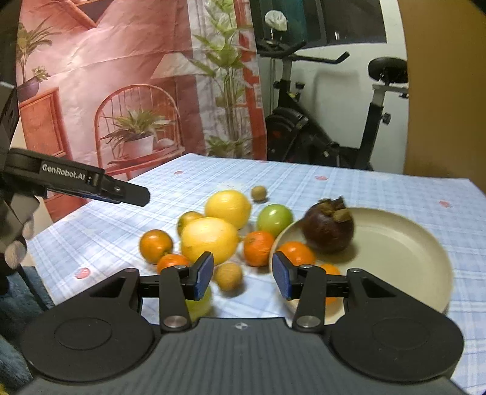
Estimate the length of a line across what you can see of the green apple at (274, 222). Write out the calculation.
Actual size ≈ 3.7 cm
Edges: (262, 208), (282, 230)
Apparent size = √((282 − 262)² + (230 − 208)²) = 30 px
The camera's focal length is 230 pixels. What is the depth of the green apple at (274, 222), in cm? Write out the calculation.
Distance = focal length × actual size ÷ apparent size = 230 × 3.7 ÷ 30 = 28.4 cm
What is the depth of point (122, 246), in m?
0.297
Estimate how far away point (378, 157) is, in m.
1.117
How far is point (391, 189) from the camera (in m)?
0.366
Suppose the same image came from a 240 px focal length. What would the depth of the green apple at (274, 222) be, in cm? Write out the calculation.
Distance = focal length × actual size ÷ apparent size = 240 × 3.7 ÷ 30 = 29.6 cm
